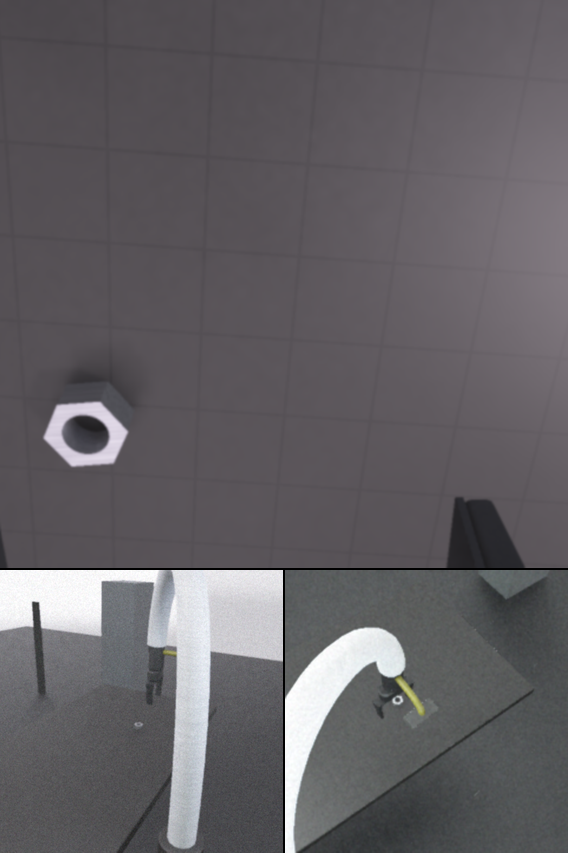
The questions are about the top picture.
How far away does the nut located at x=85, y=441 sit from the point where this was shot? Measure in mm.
283 millimeters
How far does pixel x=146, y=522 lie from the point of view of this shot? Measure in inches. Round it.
12 inches
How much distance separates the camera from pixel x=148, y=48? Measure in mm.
232 millimeters
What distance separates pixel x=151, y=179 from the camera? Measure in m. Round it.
0.25 meters
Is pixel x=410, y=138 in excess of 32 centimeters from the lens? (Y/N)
N
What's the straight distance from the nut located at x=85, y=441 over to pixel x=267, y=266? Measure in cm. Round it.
9 centimeters
